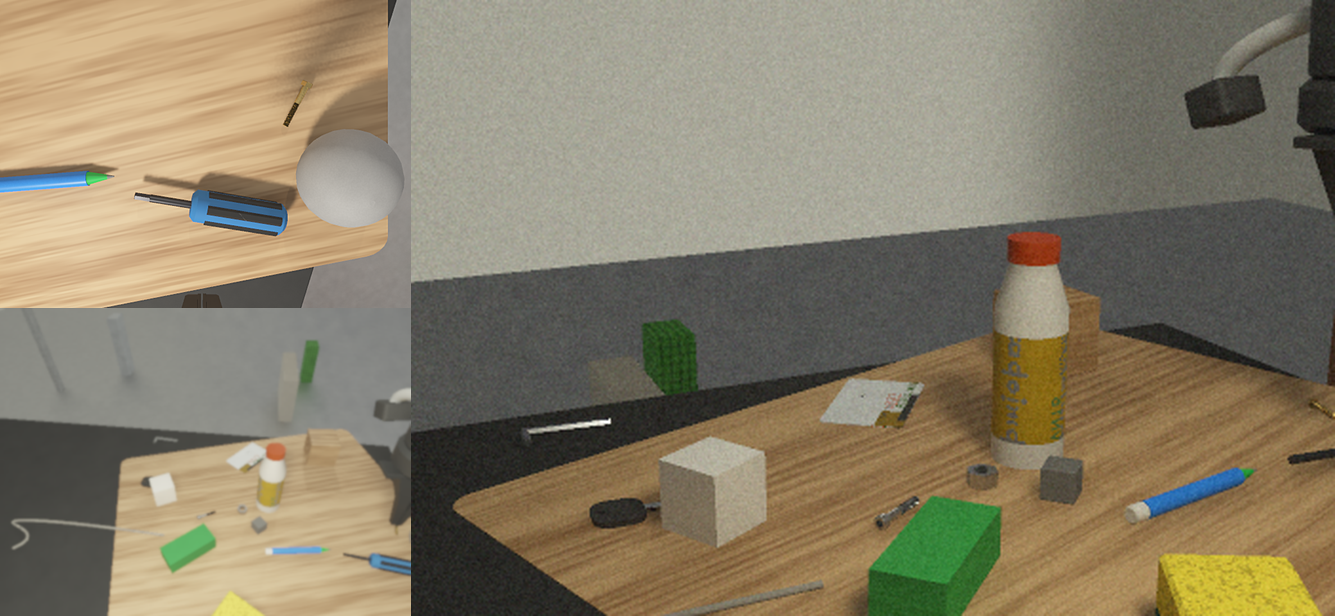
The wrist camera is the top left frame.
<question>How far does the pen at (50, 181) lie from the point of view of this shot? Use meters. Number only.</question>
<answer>0.194</answer>
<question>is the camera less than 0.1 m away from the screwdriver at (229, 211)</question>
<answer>No.</answer>
